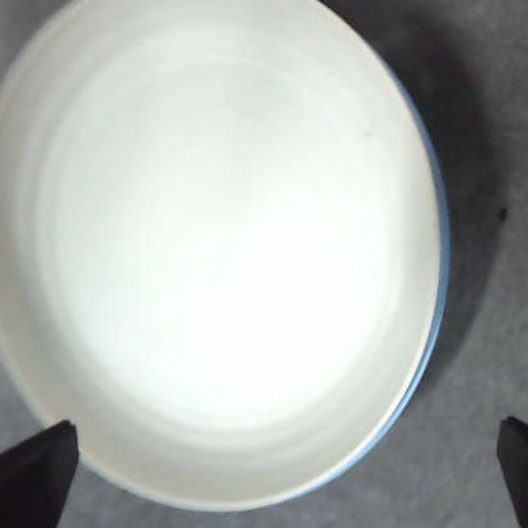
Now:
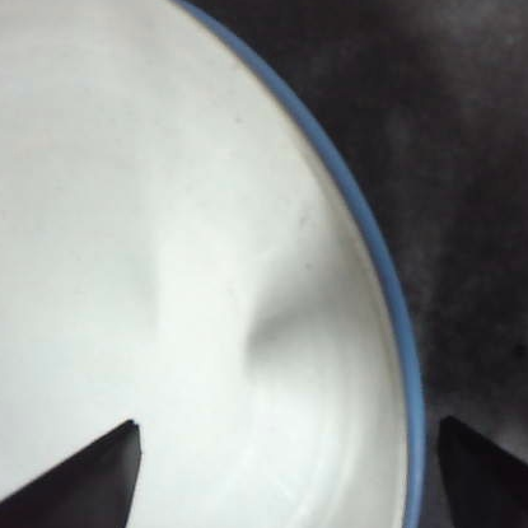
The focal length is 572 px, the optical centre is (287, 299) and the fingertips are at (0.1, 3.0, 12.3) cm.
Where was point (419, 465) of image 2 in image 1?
[444, 292]
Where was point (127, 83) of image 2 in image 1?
[258, 55]
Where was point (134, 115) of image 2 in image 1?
[259, 76]
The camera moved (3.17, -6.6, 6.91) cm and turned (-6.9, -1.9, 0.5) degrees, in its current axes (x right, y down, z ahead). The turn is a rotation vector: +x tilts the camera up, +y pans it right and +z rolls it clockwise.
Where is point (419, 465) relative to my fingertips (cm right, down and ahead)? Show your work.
Match in image 1: (444, 292)
Lens distortion: small
Without the rotation = (444, 292) rotated by (6.9, 1.9, -0.5) degrees = (466, 221)
Parallax in y = 221 - 465 = -244 px
Pixels from centre = 221 - 299 = -78 px
Depth = (focal length * move down - pixels from centre * move ahead) / parallax = (572 * (-6.6) - (-78) * 6.91) / (-244) = (-3775.2 - (-538.98)) / (-244) = -3236.22 / (-244) = 13.3 cm
Right of the camera = (x - centre x) * depth / focal length = (419 - 287) * 13.3 / 572 = 3.1 cm
Down from the camera = (y - centre y) * depth / focal length = (465 - 299) * 13.3 / 572 = 3.9 cm
From the fingertips = (right, down, depth) - fingertips = (3.1, 3.9, 13.3) - (0.1, 3.0, 12.3) = (3.0, 0.9, 1.0) cm
Would closing now pinch that exact spot? maybe
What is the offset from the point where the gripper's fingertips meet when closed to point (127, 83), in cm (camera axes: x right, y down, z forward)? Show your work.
Match in image 1: (258, 55)
Lens distortion: small
Without the rotation = (258, 55) rotated by (6.9, 1.9, -0.5) degrees = (273, -31)
Parallax in x = 273 - 127 = 146 px
Pixels from centre = 273 - 287 = -14 px
Depth = (focal length * move right - pixels from centre * move ahead) / parallax = (572 * 3.17 - (-14) * 6.91) / 146 = (1813.24 - (-96.74)) / 146 = 1909.98 / 146 = 13.1 cm
Right of the camera = (x - centre x) * depth / focal length = (127 - 287) * 13.1 / 572 = -3.7 cm
Down from the camera = (y - centre y) * depth / focal length = (83 - 299) * 13.1 / 572 = -4.9 cm
From the fingertips = (right, down, depth) - fingertips = (-3.7, -4.9, 13.1) - (0.1, 3.0, 12.3) = (-3.8, -7.9, 0.8) cm
Would closing now pinch that exact spot? no
